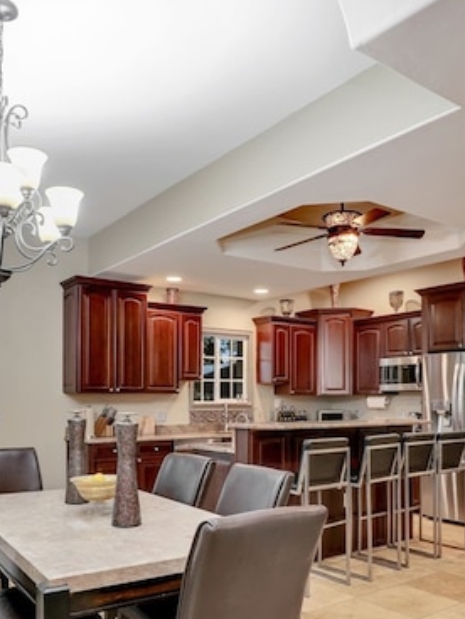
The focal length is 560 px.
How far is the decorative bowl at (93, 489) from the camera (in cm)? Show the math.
Opposite edges: (71, 482), (116, 480)
Physical size ≈ 20.9 cm
Size in pixels = √((116 − 71)² + (482 − 480)²) = 45 px
Depth = focal length × physical size ÷ size in pixels = 560 × 20.9 ÷ 45 = 260.1 cm
